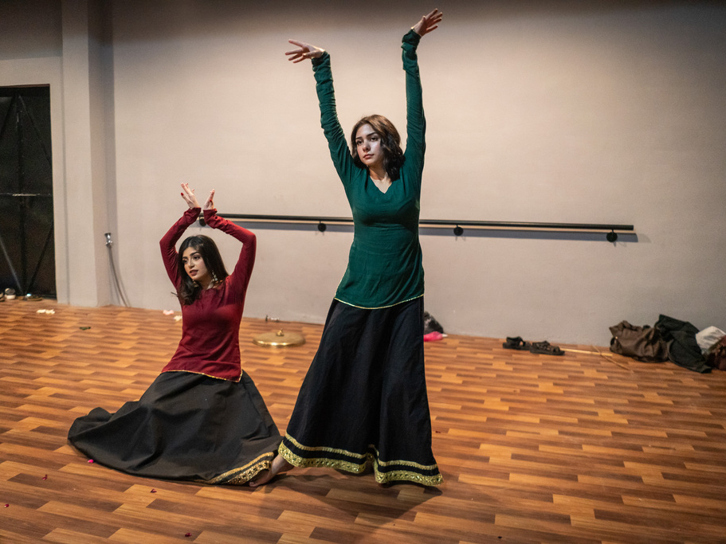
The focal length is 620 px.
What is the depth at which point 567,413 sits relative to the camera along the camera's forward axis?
11.5 ft

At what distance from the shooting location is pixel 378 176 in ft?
7.97

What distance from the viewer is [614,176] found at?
5.05 meters

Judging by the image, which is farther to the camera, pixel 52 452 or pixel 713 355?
pixel 713 355

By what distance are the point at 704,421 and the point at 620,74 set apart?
2875mm

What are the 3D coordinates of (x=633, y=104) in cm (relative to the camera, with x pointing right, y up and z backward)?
(215, 133, -497)

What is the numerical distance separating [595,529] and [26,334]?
454cm

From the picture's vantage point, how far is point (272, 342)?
4.89 meters

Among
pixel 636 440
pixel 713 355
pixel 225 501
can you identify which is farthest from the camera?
pixel 713 355

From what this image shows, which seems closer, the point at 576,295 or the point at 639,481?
the point at 639,481

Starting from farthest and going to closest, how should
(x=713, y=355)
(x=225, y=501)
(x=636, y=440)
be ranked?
(x=713, y=355), (x=636, y=440), (x=225, y=501)

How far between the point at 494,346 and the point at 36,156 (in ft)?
16.4

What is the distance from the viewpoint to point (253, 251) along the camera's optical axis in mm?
2669

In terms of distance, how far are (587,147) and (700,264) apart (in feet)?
4.18

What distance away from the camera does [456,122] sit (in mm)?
5353

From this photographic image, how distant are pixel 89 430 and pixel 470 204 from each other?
11.9 feet

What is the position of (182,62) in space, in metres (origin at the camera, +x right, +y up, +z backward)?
(-1.75, 2.04, -6.01)

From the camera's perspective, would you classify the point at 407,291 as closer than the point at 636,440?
Yes

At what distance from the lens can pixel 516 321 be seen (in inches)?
211

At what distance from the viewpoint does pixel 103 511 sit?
225 centimetres

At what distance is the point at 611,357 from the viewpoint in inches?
189

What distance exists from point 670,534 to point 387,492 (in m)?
1.02

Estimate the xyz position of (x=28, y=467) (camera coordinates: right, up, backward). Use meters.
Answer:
(-1.41, -0.82, -2.59)
